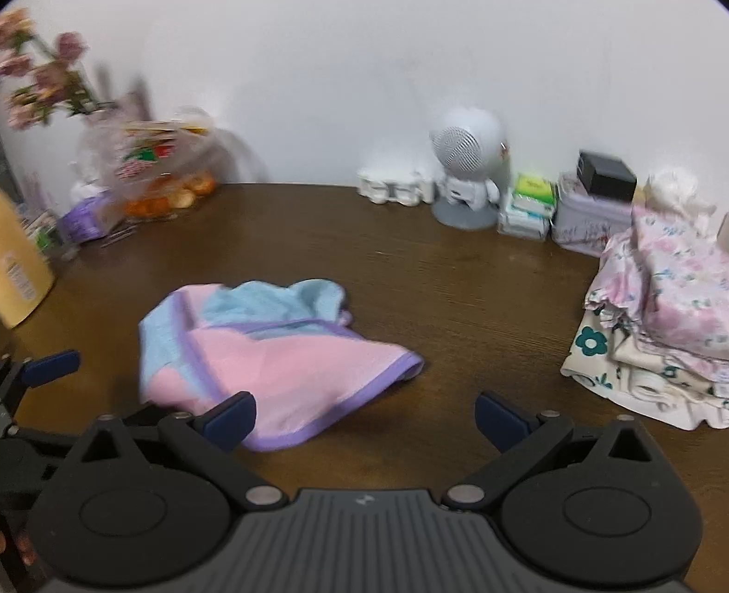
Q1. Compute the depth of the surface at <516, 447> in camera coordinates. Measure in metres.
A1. Depth: 0.070 m.

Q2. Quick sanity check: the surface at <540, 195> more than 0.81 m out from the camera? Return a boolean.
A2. False

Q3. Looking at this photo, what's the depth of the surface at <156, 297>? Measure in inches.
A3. It's about 14.1 in away.

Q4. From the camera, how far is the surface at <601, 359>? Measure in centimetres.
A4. Its depth is about 21.0 cm.

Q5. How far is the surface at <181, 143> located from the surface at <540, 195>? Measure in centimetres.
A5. The distance is about 49.7 cm.

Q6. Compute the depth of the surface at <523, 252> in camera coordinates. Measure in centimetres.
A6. Estimated at 33.3 cm.

